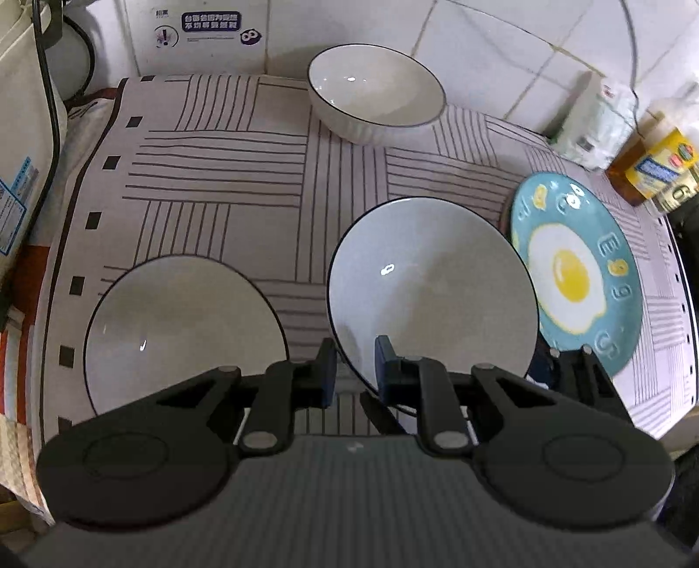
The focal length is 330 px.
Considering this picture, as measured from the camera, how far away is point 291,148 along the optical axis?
0.269 meters

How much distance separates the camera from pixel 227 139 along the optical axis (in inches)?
10.19

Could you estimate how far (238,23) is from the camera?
0.233 metres

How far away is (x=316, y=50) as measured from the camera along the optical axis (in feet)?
0.905

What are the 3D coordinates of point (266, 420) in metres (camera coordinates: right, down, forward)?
(-0.020, 0.033, 0.068)

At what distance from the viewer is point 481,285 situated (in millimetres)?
194

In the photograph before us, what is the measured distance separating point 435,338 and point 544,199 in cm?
19.2

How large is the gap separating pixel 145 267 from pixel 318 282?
0.120 metres

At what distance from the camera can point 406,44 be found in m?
0.270

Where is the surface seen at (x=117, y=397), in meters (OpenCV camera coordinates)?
(-0.134, 0.070, 0.143)

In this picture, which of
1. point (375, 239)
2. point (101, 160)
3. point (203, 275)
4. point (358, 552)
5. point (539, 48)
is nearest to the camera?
point (358, 552)

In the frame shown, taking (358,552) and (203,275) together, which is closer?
(358,552)

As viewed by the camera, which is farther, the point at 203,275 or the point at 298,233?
the point at 298,233

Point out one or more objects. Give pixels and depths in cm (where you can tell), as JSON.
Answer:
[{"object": "table", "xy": [218, 184], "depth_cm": 24.5}, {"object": "blue plate", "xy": [581, 271], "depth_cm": 26.5}, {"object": "white packet", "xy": [594, 122], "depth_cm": 28.6}, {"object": "yellow-labelled bottle", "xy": [655, 161]}]

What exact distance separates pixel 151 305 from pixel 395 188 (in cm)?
21.3

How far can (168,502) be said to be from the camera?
3.9 cm

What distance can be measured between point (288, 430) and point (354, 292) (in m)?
0.121

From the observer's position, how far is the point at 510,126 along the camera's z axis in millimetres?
350
